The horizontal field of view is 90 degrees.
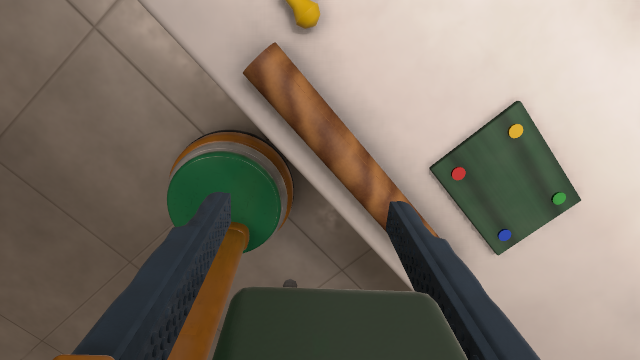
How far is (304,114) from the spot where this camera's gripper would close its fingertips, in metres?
0.166

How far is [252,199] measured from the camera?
0.994m

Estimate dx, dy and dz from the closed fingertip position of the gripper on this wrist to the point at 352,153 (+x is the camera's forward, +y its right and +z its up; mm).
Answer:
(163, 38, 44)

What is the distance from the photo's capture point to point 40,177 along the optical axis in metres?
1.149

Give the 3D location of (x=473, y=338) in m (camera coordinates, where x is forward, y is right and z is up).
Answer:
(0.084, 0.040, -0.041)

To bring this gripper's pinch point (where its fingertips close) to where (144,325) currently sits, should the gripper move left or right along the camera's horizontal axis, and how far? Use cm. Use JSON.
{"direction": "left", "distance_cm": 3.9}

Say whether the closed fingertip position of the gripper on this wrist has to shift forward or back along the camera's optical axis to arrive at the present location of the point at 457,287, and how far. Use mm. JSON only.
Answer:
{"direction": "back", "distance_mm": 65}

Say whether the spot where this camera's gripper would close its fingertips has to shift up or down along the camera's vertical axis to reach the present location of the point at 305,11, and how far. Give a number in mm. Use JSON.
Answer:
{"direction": "up", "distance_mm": 171}

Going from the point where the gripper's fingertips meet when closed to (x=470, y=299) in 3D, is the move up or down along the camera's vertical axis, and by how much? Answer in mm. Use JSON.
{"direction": "down", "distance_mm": 20}

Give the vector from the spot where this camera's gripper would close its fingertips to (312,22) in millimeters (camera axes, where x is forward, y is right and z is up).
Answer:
(137, -2, 165)

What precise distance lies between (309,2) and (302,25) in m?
0.020

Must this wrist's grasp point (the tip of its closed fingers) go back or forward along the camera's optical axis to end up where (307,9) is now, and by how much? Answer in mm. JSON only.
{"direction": "forward", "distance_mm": 128}

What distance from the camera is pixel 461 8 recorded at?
0.325 metres

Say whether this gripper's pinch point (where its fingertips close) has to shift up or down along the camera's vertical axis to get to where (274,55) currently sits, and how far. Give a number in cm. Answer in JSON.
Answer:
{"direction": "up", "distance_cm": 13.1}

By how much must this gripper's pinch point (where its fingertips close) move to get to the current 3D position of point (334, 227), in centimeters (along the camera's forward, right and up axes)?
(109.7, 6.2, -17.0)

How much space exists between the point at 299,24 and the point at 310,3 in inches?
0.81

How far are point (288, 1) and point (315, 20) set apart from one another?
3.0cm

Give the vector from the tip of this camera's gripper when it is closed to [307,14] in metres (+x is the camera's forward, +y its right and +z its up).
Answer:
(0.130, -0.007, 0.169)

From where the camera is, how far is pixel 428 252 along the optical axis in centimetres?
12.2

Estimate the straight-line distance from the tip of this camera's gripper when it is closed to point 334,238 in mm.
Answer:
1137
